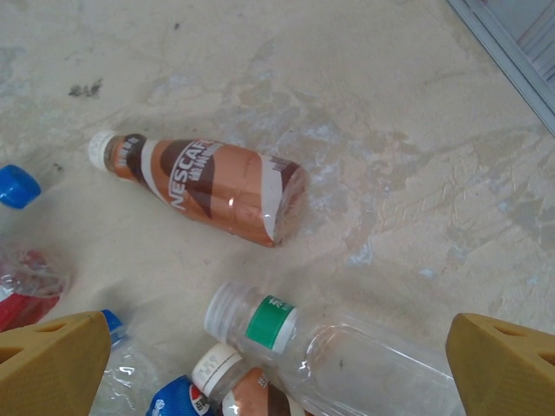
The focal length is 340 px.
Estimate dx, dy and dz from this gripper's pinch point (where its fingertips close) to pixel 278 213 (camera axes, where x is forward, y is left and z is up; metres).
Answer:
(0.107, -0.001, 0.029)

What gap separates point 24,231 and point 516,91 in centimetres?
41.0

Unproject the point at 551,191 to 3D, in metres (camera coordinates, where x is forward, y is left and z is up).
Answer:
(0.248, -0.203, 0.011)

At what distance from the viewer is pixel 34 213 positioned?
0.917ft

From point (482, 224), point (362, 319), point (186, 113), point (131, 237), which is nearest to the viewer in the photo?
point (362, 319)

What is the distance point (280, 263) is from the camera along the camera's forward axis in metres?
0.253

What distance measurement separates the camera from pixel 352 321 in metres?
0.193

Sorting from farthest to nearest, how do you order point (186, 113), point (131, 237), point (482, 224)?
point (186, 113), point (131, 237), point (482, 224)

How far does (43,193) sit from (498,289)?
0.359m

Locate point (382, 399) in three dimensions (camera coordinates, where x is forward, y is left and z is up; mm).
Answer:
(170, -54, -97)

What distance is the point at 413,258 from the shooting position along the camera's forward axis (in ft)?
0.806

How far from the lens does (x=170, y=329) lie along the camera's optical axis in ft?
0.816

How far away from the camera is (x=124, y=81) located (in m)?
0.302

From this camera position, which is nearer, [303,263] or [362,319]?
[362,319]

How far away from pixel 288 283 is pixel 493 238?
15.2 centimetres

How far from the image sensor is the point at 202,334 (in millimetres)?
246

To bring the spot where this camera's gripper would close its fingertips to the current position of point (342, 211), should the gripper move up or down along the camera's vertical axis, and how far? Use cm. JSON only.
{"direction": "up", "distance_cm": 3.0}

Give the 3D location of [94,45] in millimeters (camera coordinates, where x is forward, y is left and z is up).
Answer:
(314, 167, 149)

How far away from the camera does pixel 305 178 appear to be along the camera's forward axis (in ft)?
0.875

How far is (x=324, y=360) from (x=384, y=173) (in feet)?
0.478

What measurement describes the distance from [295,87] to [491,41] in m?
0.193

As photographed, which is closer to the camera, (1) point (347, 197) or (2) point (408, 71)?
(1) point (347, 197)

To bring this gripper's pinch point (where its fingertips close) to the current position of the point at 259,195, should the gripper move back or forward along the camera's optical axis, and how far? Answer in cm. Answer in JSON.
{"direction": "forward", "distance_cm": 10.6}

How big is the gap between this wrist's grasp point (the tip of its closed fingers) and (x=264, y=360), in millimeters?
124

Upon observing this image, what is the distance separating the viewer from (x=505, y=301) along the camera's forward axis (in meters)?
0.234

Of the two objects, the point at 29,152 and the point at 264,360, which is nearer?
the point at 264,360

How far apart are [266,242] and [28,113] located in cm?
25.6
